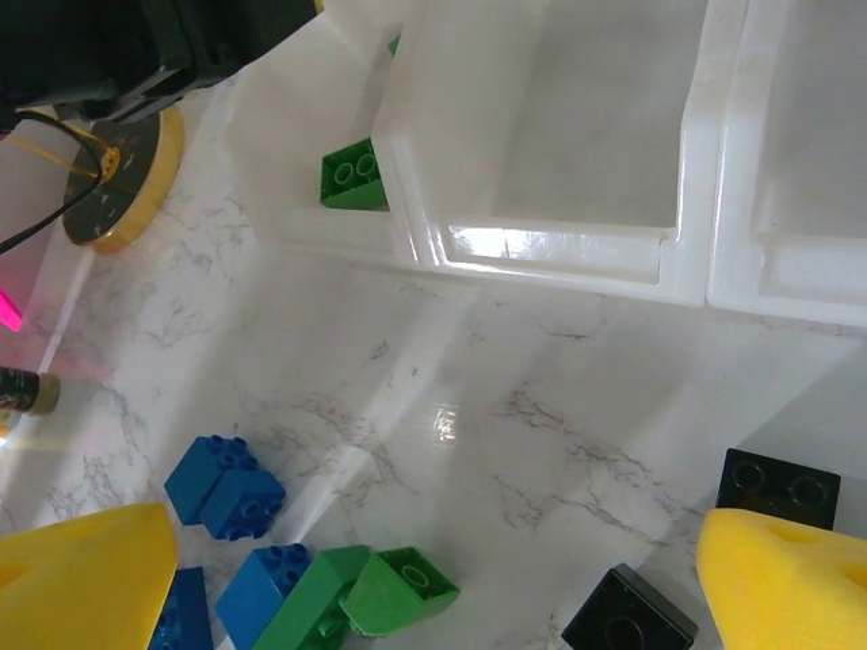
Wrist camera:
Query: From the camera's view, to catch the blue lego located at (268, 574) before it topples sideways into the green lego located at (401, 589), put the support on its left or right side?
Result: Right.
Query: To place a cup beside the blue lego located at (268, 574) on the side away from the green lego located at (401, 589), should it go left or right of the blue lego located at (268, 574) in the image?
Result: Left.
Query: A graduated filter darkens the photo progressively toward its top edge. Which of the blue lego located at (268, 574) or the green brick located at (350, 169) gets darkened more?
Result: The green brick.
